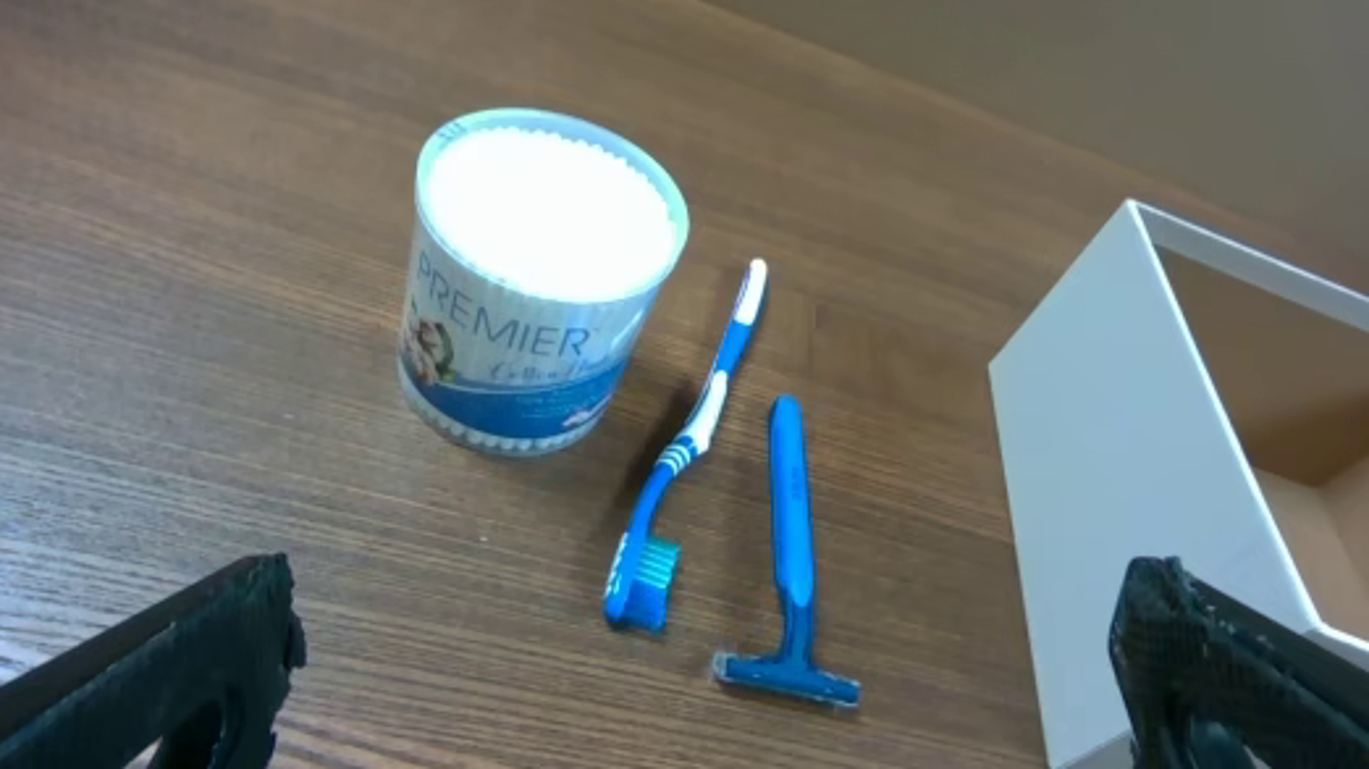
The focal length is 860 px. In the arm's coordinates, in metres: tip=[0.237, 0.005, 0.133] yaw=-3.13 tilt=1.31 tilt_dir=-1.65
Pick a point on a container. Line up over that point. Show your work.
Container: pixel (512, 353)
Spot straight below the gripper: below the image
Error right in the image ~ -0.024 m
Error up in the image ~ 0.119 m
Image right, in the arm's axes = (cos(yaw), sin(yaw)) = (cos(-3.13), sin(-3.13)) = (-1.000, -0.012)
Image up, in the arm's axes = (-sin(yaw), cos(yaw)) = (0.012, -1.000)
Move = error right * image right + error up * image up = -0.024 * (-1.000, -0.012) + 0.119 * (0.012, -1.000) = (0.025, -0.119) m
Target = tip + move = (0.237, 0.005) + (0.025, -0.119) = (0.262, -0.114) m
Distance to move = sqrt(0.025**2 + (-0.119)**2) = 0.122 m
Lined up already (within 0.02 m)? 0.122 >= 0.02, so no
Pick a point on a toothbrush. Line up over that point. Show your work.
Toothbrush: pixel (646, 557)
Spot straight below the gripper: below the image
Error right in the image ~ 0.029 m
Error up in the image ~ 0.089 m
Image right, in the arm's axes = (cos(yaw), sin(yaw)) = (cos(-3.13), sin(-3.13)) = (-1.000, -0.012)
Image up, in the arm's axes = (-sin(yaw), cos(yaw)) = (0.012, -1.000)
Move = error right * image right + error up * image up = 0.029 * (-1.000, -0.012) + 0.089 * (0.012, -1.000) = (-0.028, -0.089) m
Target = tip + move = (0.237, 0.005) + (-0.028, -0.089) = (0.209, -0.084) m
Distance to move = sqrt((-0.028)**2 + (-0.089)**2) = 0.093 m
Lined up already (within 0.02 m)? 0.093 >= 0.02, so no
